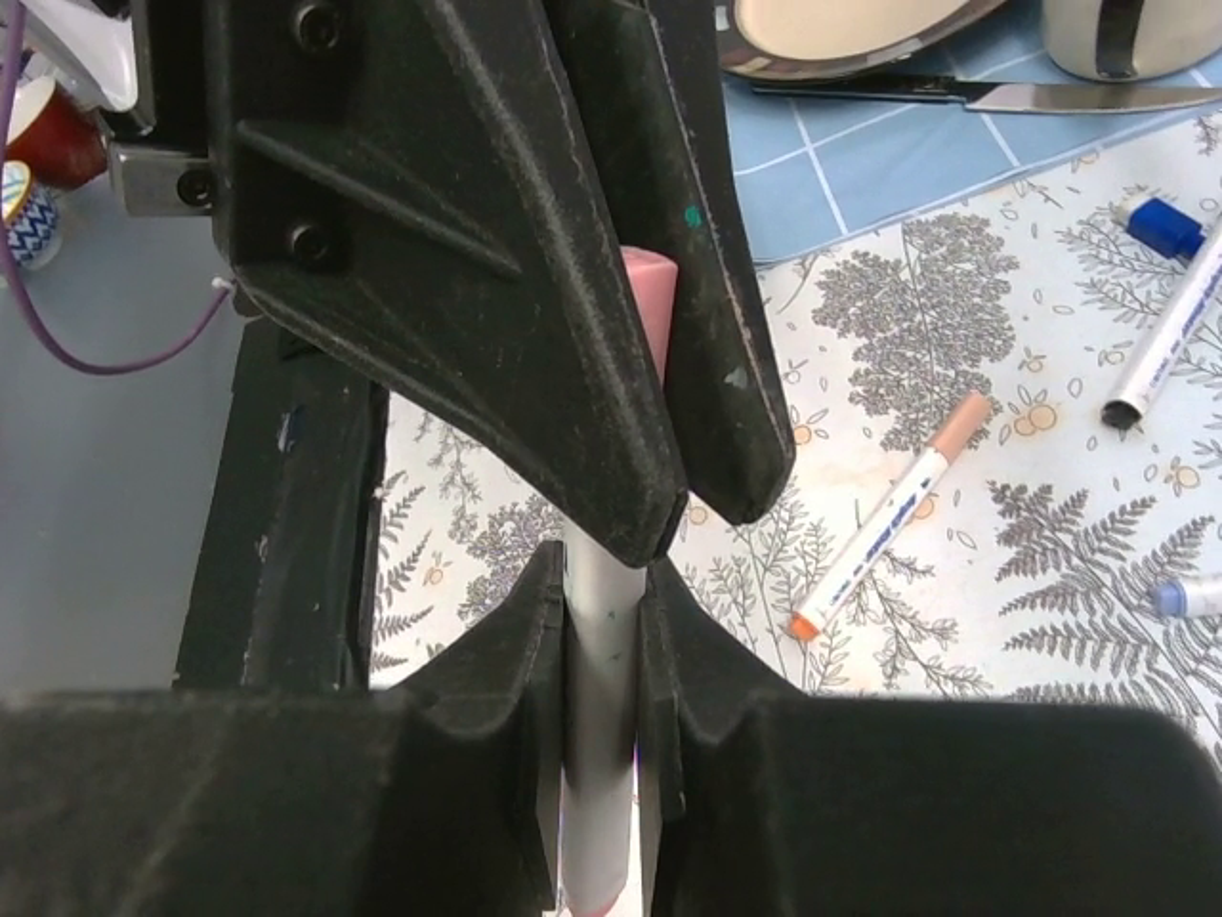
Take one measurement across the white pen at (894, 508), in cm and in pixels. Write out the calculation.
Physical span ≈ 12.3 cm
Opposite edges: (797, 635), (981, 396)
Span in the image = √((981 − 797)² + (635 − 396)²) = 302 px
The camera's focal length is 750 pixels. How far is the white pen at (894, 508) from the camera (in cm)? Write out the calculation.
Distance = focal length × physical span / span in the image = 750 × 12.3 / 302 = 30.5 cm
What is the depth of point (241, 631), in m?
0.419
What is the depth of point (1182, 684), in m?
0.242
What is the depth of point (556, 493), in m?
0.093
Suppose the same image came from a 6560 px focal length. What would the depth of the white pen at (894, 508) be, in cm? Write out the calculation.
Distance = focal length × physical span / span in the image = 6560 × 12.3 / 302 = 267.2 cm
